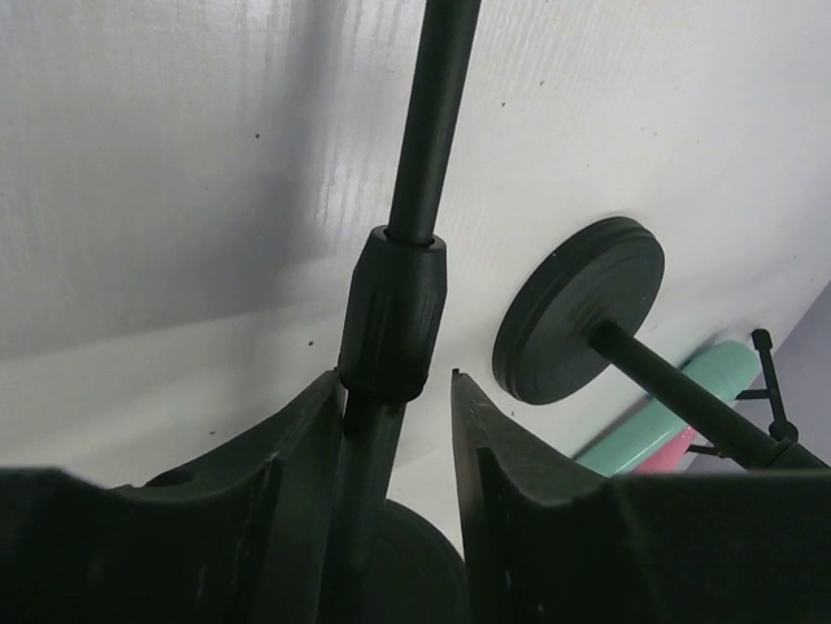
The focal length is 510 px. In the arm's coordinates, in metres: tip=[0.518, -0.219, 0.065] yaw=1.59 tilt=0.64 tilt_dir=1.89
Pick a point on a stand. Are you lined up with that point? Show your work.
Stand: pixel (396, 312)
Where the gripper would land if lowered straight down: (335, 314)
Offset right in the image ≈ -0.007 m (measured parallel to the ground, though from here the point appears right of the landing spot)
Offset up in the image ≈ 0.038 m
Image right, in the arm's axes = (cos(yaw), sin(yaw)) = (cos(1.59), sin(1.59)) = (-0.019, 1.000)
Image up, in the arm's axes = (-sin(yaw), cos(yaw)) = (-1.000, -0.019)
Move = offset right * image right + offset up * image up = -0.007 * (-0.019, 1.000) + 0.038 * (-1.000, -0.019) = (-0.038, -0.008) m
New position = tip + move = (0.518, -0.219) + (-0.038, -0.008) = (0.480, -0.227) m
Distance to move = sqrt((-0.038)^2 + (-0.008)^2) = 0.039 m
Lined up (within 0.02 m)? 0.039 >= 0.02, so no
